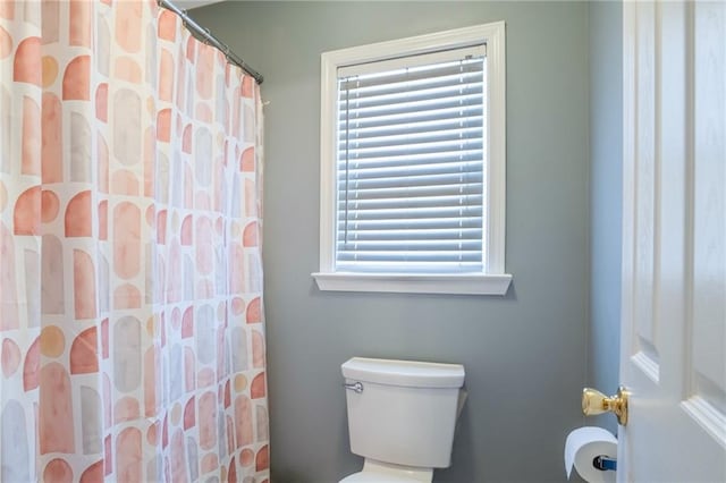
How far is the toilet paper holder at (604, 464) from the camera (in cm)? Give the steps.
Edge pixels: (592, 463), (616, 463)
Physical size: about 6.2 cm
Size in the image = 616 - 592 = 24 px
Focal length: about 380 px
Distance = focal length * physical size / size in the image = 380 * 6.2 / 24 = 98.2 cm
